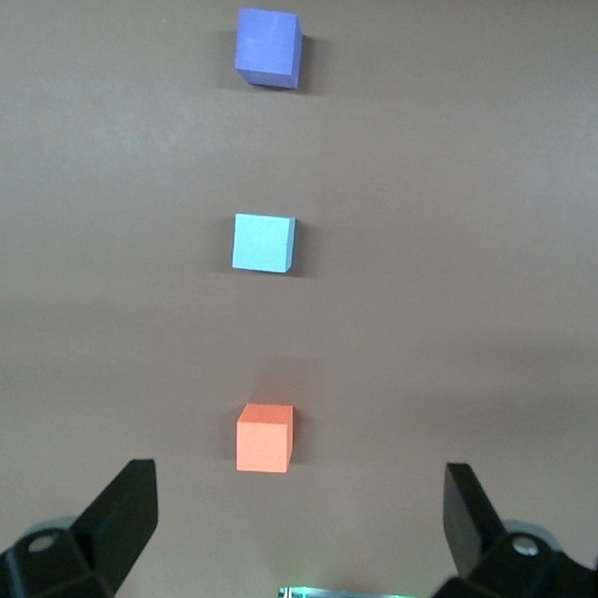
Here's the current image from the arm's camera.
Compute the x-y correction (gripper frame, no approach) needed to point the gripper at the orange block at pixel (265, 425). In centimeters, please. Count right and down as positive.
-7, 14
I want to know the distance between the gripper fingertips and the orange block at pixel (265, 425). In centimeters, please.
44
